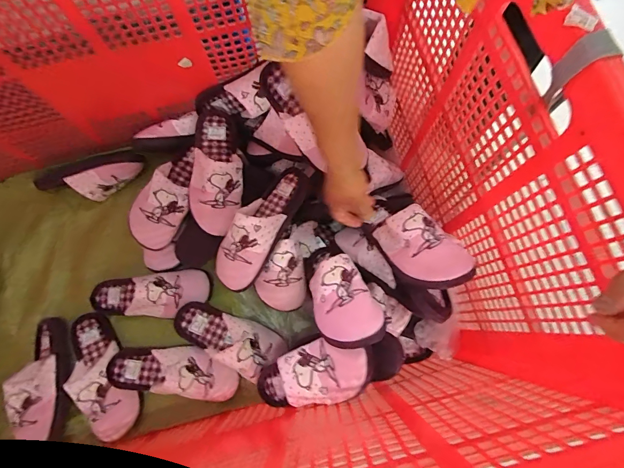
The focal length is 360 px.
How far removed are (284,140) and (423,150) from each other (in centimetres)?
25.9

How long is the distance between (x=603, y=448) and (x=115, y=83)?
0.811 m

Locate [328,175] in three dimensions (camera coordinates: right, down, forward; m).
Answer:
(0.021, -0.077, 0.471)

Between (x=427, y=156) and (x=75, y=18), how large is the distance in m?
0.588

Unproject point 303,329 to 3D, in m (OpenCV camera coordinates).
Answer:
(-0.016, 0.197, 0.732)

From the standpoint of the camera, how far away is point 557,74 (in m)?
0.324

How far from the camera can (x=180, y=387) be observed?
0.634 m

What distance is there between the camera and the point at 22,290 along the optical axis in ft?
2.434

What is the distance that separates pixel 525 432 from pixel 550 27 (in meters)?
0.351

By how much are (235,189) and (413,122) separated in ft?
1.163

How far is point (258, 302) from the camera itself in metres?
0.748

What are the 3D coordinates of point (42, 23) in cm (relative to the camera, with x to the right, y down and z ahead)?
(-38.5, -30.1, 50.8)

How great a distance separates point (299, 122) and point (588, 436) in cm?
54.0

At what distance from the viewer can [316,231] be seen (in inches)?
29.47

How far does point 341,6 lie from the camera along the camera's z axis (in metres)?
0.304

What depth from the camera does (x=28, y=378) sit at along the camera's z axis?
672mm

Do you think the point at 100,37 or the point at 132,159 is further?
the point at 132,159

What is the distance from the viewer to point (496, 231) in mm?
488

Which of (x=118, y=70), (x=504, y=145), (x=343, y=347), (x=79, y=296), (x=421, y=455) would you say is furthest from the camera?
(x=79, y=296)

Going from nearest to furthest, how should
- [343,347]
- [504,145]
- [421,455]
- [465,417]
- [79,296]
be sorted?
[421,455] < [465,417] < [504,145] < [343,347] < [79,296]

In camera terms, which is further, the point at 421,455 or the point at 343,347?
the point at 343,347

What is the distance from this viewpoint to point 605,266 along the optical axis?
0.330 metres

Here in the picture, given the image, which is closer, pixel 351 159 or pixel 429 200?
pixel 351 159
